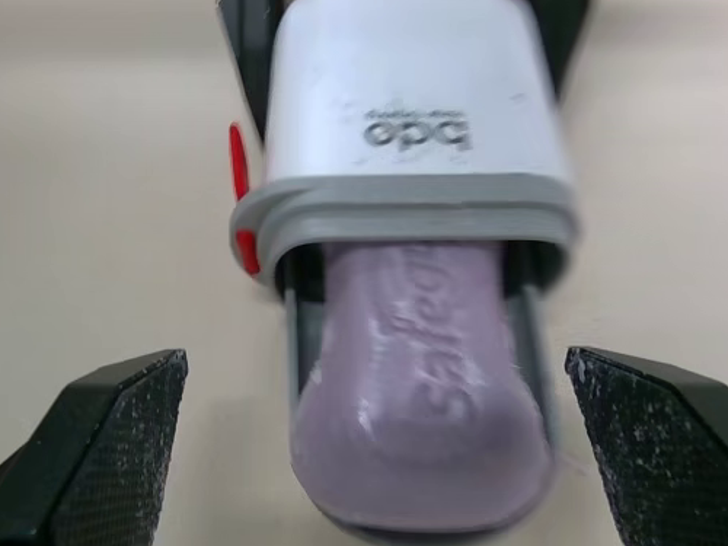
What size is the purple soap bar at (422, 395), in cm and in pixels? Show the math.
Real size ≈ 4.8 cm
Edge pixels: (422, 243), (422, 532)
Size in pixels = 532 − 243 = 289 px
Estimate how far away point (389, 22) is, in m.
0.12
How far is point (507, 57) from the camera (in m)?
0.11
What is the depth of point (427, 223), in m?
0.10
